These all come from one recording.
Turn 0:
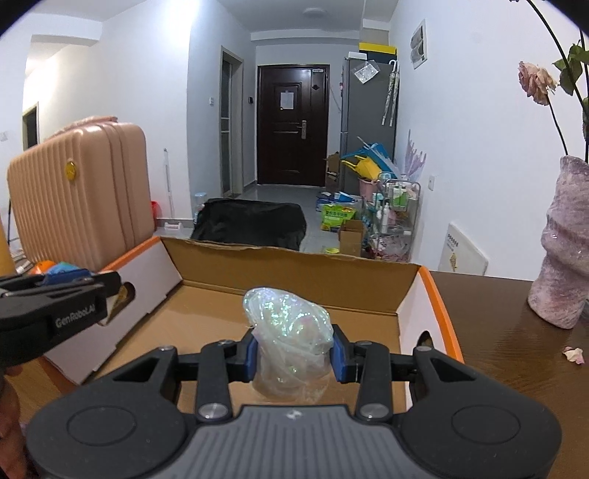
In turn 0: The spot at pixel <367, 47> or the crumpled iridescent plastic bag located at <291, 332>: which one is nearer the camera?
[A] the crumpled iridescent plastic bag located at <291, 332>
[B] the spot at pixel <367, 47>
A
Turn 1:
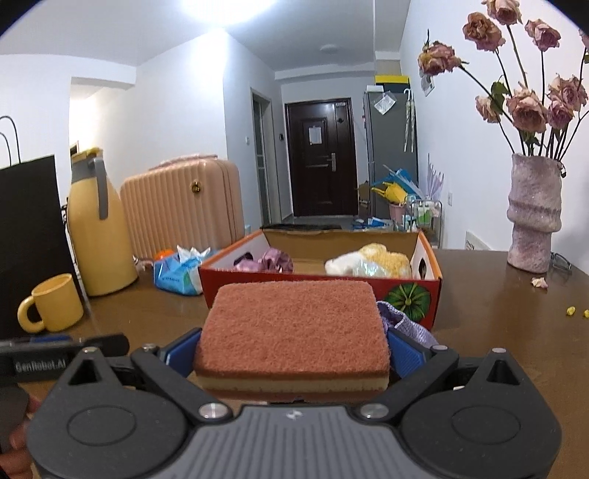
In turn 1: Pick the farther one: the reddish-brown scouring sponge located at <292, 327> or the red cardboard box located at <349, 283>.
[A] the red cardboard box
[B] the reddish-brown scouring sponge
A
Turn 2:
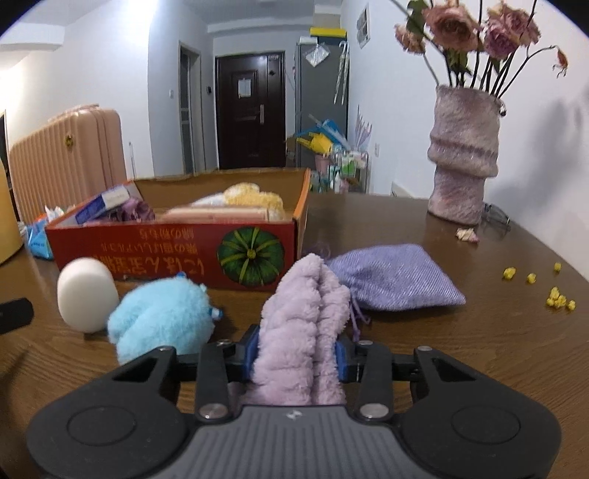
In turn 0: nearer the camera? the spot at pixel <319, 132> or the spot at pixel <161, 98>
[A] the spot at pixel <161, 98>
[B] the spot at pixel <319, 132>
A
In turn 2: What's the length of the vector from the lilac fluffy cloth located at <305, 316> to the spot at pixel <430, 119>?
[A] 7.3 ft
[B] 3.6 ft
B
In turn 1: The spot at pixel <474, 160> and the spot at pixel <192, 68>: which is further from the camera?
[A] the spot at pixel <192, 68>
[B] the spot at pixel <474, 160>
A
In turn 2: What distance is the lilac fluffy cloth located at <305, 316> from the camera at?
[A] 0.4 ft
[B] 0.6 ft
A
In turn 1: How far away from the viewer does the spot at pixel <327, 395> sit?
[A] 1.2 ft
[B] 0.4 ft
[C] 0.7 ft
B
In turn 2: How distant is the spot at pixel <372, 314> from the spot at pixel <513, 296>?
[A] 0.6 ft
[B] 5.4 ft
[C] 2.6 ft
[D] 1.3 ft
A
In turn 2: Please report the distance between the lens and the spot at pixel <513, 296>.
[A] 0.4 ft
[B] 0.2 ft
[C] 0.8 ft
C
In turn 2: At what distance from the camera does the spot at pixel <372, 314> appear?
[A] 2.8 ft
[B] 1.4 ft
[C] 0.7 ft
C
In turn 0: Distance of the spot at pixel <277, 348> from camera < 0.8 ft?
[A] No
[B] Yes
B
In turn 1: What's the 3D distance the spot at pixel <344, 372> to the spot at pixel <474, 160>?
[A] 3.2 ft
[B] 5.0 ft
B
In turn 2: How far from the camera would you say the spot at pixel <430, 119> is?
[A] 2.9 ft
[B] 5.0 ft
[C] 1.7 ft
A
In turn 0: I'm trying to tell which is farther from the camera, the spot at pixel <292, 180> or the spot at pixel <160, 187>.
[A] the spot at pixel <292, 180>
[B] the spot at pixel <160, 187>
A
